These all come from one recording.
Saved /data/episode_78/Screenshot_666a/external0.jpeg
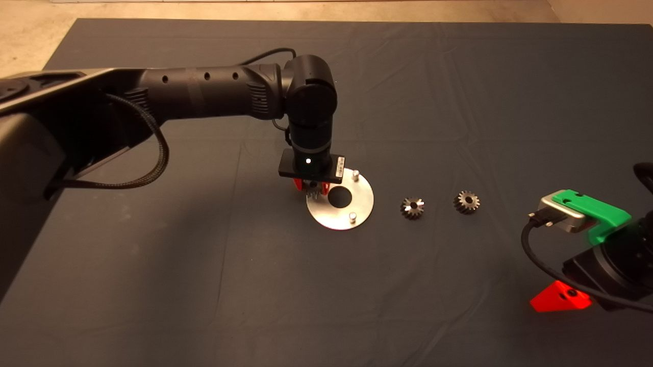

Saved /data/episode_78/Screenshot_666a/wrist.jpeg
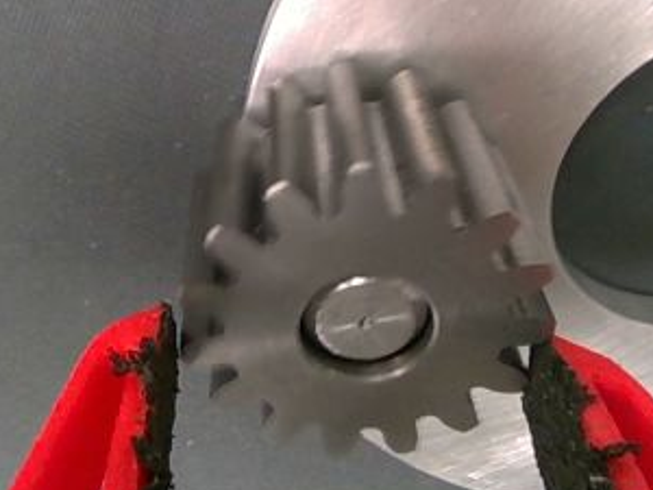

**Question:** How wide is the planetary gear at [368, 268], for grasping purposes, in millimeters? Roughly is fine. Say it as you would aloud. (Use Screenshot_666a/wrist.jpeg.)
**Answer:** Thirty-eight millimetres.

